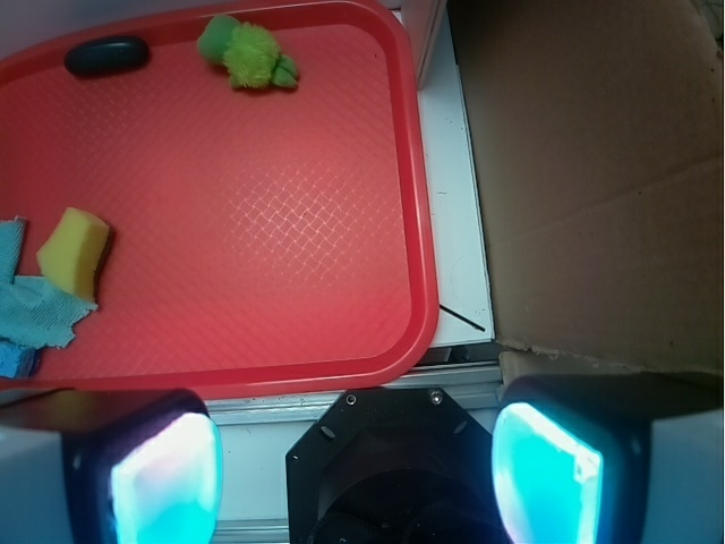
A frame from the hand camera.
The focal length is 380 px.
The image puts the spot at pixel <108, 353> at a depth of thirty centimetres.
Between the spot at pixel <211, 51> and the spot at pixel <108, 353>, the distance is twenty-six centimetres.
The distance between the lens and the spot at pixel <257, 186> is thirty-one centimetres.
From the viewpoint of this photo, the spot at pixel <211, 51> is twenty-nine centimetres away.
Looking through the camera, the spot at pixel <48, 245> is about twenty-nine centimetres away.
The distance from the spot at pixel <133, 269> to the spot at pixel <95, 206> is six centimetres.
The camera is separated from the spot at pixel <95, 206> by thirty-one centimetres.
